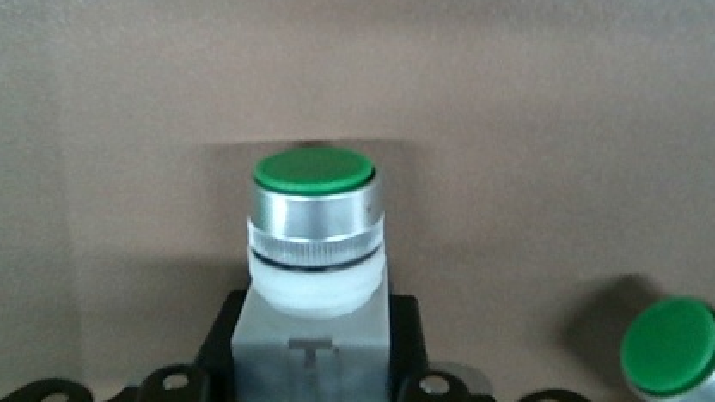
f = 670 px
How wide is the green cap at (672, 349), so I know how far to open the claw (centimetres)? Answer: 2.4
